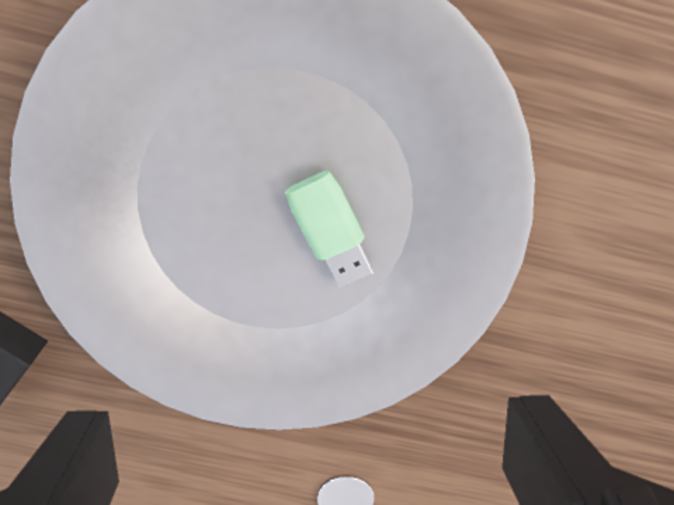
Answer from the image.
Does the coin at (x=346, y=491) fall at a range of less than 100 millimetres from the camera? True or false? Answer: false
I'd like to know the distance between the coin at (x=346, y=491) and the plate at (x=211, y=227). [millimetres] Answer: 124
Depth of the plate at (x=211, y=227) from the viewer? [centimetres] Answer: 19.8
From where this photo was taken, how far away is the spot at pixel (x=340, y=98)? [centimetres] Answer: 18.4
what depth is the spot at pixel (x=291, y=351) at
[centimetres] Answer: 21.4
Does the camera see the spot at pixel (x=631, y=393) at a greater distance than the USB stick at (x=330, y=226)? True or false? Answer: true
